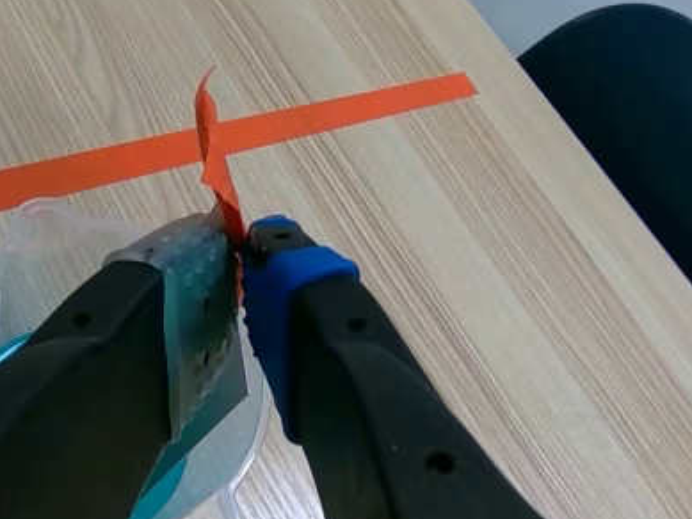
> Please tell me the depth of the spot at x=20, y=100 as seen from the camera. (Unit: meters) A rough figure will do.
About 0.31 meters.
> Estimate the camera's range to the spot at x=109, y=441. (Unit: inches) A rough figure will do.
I'd estimate 4 inches.
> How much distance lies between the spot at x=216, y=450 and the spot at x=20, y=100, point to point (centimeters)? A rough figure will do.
21 centimeters or so.
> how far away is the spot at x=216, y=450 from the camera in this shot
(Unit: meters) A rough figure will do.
Approximately 0.20 meters.
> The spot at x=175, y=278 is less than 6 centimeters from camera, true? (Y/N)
N
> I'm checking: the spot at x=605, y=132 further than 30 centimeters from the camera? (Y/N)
Y
